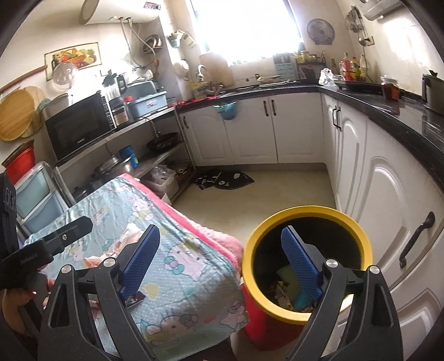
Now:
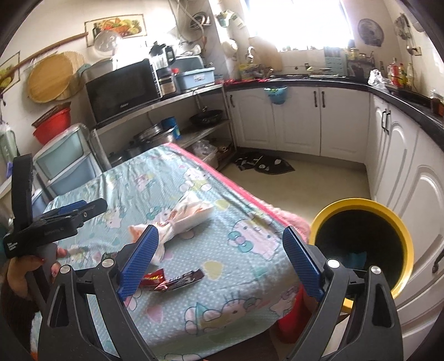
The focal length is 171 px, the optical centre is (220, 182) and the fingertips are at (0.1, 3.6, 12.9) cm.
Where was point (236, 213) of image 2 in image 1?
[172, 239]
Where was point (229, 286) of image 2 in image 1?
[164, 305]
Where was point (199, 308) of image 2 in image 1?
[142, 323]
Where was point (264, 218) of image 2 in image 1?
[194, 241]
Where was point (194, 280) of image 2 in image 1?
[137, 300]
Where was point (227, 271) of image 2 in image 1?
[162, 292]
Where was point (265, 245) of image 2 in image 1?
[194, 267]
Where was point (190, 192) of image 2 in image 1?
[131, 224]
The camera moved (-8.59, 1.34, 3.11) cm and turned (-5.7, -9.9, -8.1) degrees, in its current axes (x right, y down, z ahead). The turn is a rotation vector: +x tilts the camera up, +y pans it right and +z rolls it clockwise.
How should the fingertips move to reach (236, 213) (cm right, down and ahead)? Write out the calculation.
Match in image 1: (172, 239)
Lens distortion: too large to triangulate
Depth ≈ 32.3 cm
Right of the camera ≈ 3.1 cm
Down from the camera ≈ 6.0 cm
Offset = (right, down, depth) − fingertips = (3.1, 6.0, 32.3) − (0.1, 3.6, 12.9) = (3.0, 2.4, 19.4) cm
Between the fingers? no
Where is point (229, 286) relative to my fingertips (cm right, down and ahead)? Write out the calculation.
Match in image 1: (164, 305)
Lens distortion: too large to triangulate
Depth ≈ 20.3 cm
Right of the camera ≈ 1.2 cm
Down from the camera ≈ 14.4 cm
Offset = (right, down, depth) − fingertips = (1.2, 14.4, 20.3) − (0.1, 3.6, 12.9) = (1.1, 10.8, 7.4) cm
Between the fingers? no
